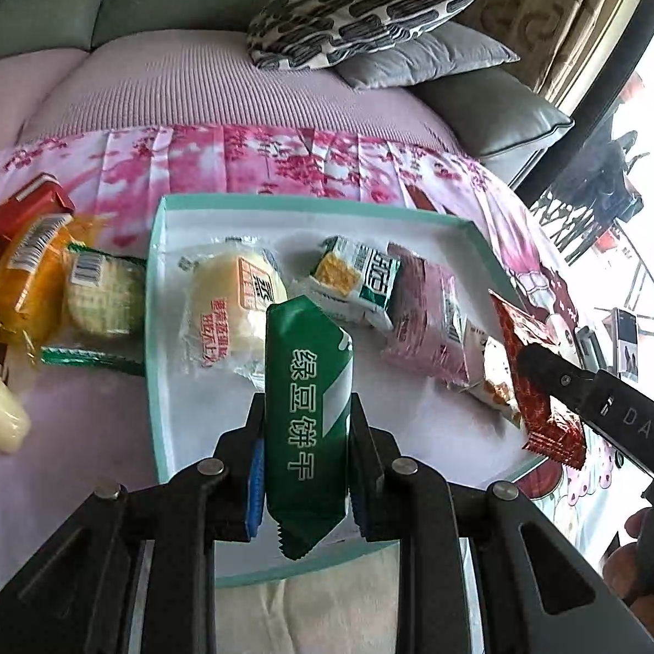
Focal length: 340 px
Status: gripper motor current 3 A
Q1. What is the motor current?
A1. The gripper motor current is 3 A.

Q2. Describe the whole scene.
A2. Wrapped snacks lie in and beside a white tray with a green rim, on a table with a pink floral cloth. A black gripper holds a packet in the foreground, and another black tool holds a red packet on the right. A sofa with cushions is behind the table.

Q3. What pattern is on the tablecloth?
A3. Pink floral print

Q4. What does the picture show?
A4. A black gripper holds a green snack packet over a white tray of wrapped snacks.

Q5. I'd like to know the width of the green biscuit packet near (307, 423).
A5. 0.024m.

